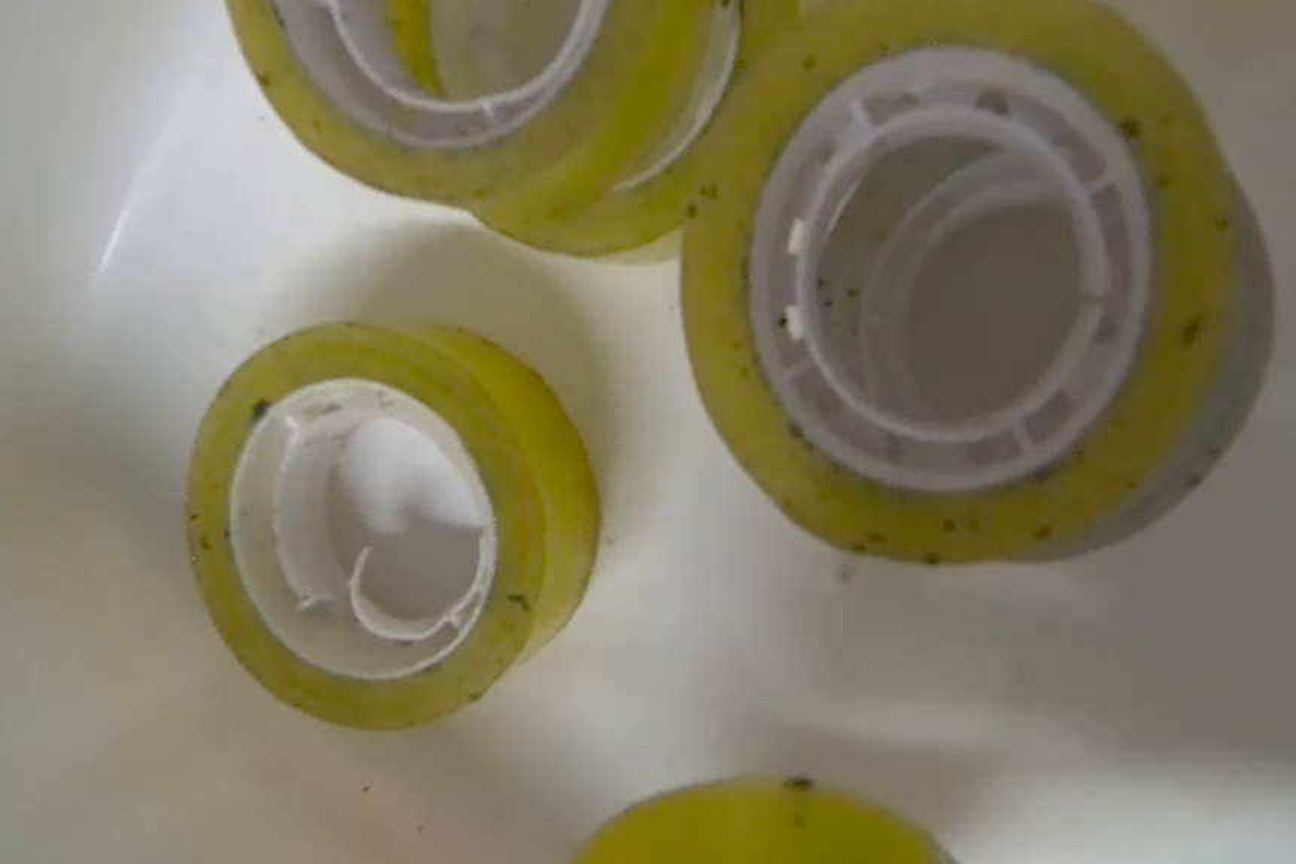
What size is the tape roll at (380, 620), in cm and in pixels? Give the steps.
Physical size: about 5.2 cm
Opposite edges: (187, 526), (598, 526)
Size in pixels = 598 - 187 = 411 px
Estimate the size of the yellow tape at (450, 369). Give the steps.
Physical size: about 5.2 cm
Opposite edges: (187, 526), (598, 526)
Size in pixels = 598 - 187 = 411 px
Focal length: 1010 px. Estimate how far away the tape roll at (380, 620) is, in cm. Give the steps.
Distance = focal length * physical size / size in pixels = 1010 * 5.2 / 411 = 12.8 cm
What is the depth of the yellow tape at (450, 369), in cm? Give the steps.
Distance = focal length * physical size / size in pixels = 1010 * 5.2 / 411 = 12.8 cm
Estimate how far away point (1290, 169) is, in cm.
11.5
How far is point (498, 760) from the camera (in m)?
0.146
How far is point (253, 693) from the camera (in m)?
0.150
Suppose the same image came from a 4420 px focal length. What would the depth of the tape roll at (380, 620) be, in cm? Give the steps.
Distance = focal length * physical size / size in pixels = 4420 * 5.2 / 411 = 55.9 cm
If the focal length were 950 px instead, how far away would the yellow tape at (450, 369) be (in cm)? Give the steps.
Distance = focal length * physical size / size in pixels = 950 * 5.2 / 411 = 12.0 cm
